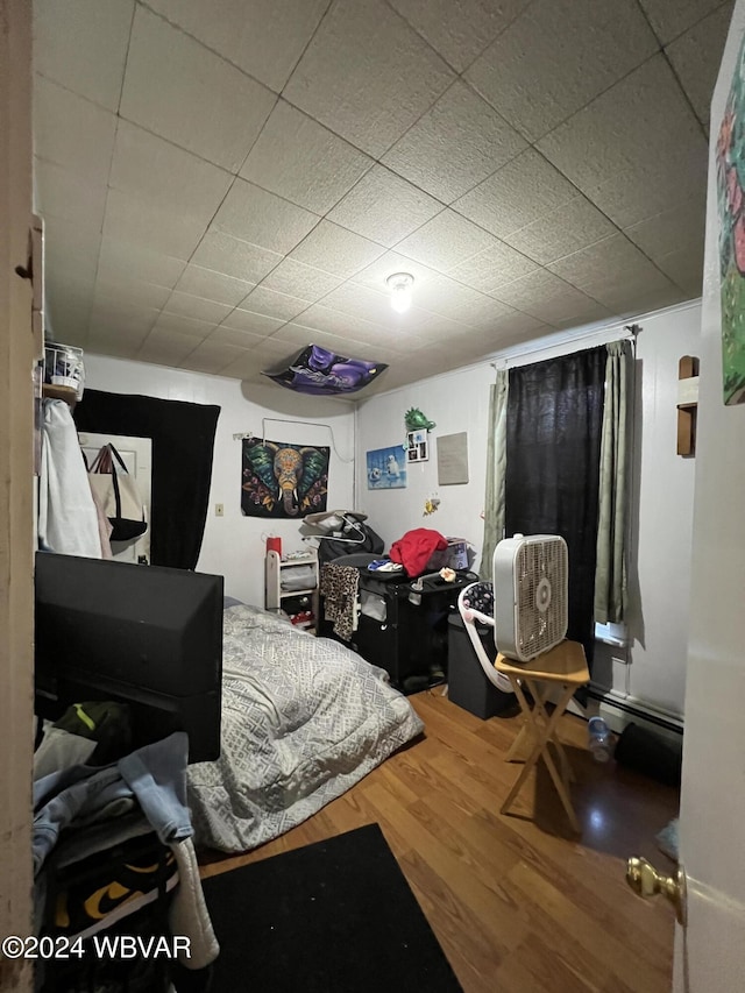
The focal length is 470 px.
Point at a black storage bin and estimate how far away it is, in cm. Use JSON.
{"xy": [473, 673], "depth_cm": 293.4}
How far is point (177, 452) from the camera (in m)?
3.729
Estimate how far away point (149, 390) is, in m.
3.649
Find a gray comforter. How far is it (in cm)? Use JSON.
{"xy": [289, 731], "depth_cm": 228.3}
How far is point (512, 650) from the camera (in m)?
2.013
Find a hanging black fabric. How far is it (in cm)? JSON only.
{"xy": [559, 467], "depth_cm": 295.9}
